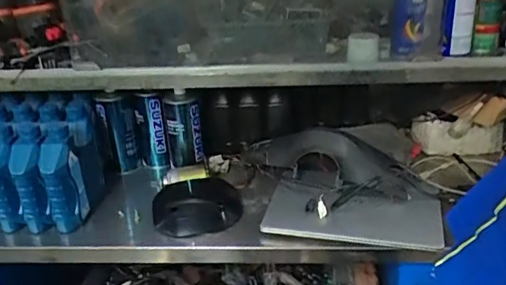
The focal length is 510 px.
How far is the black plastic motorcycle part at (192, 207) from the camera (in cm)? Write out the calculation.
Opposite edges: (152, 215), (241, 200)
True size: about 18.8 cm
Size in the image = sqrt((241 - 152)^2 + (215 - 200)^2) = 90 px
Distance from the camera = focal length * true size / size in the image = 510 * 18.8 / 90 = 106.5 cm
